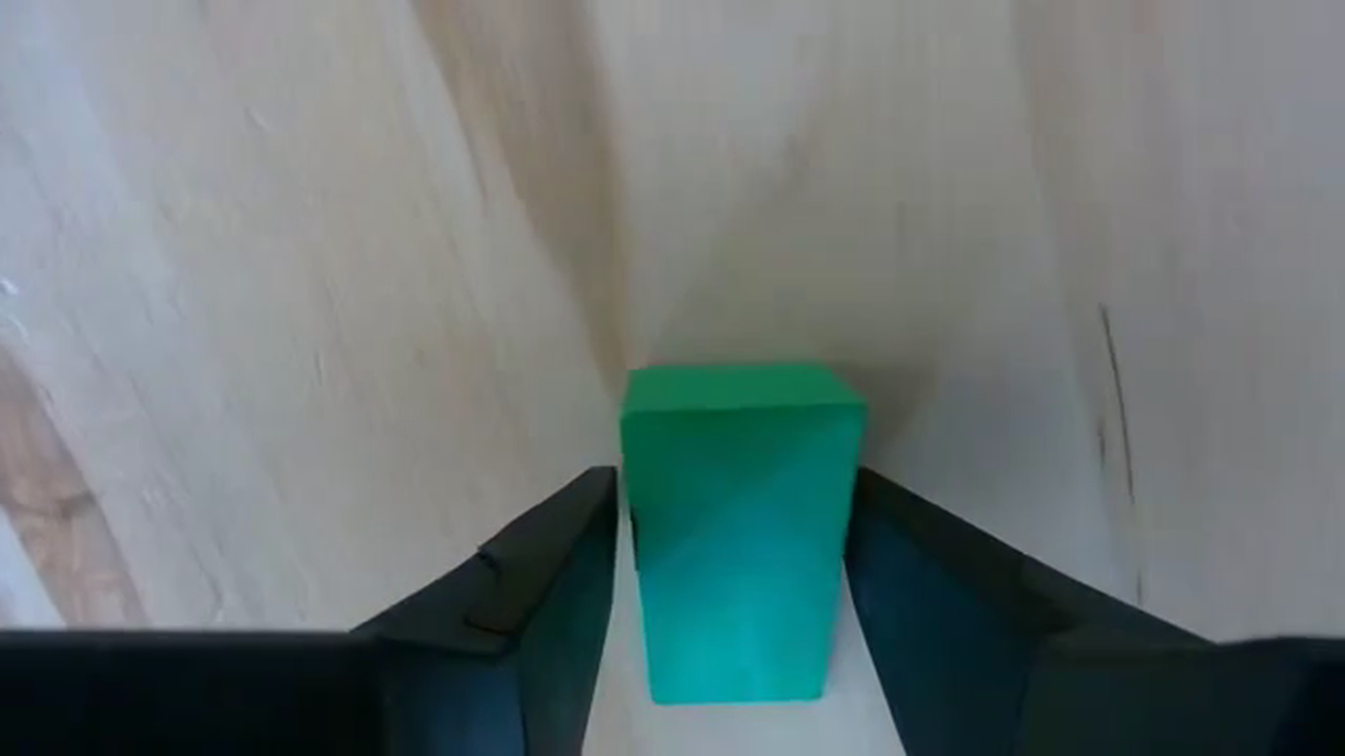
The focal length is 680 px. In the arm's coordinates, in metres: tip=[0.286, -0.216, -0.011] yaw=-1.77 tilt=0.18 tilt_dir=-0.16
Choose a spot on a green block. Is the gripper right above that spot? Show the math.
Green block: pixel (740, 523)
Spot straight below the gripper: (739, 503)
Gap right in the image ≈ 0.000 m
Gap up in the image ≈ 0.001 m
Image right, in the arm's axes = (cos(yaw), sin(yaw)) = (cos(-1.77), sin(-1.77)) = (-0.198, -0.980)
Image up, in the arm's axes = (-sin(yaw), cos(yaw)) = (0.980, -0.198)
Move = gap right · image right + gap up · image up = 0.000 · (-0.198, -0.980) + 0.001 · (0.980, -0.198) = (0.001, 0.000) m
New position = tip + move = (0.286, -0.216) + (0.001, 0.000) = (0.287, -0.216) m
Distance to move = √(0.001² + 0.000²) = 0.001 m
Lined up (within 0.02 m)? 0.001 < 0.02, so yes
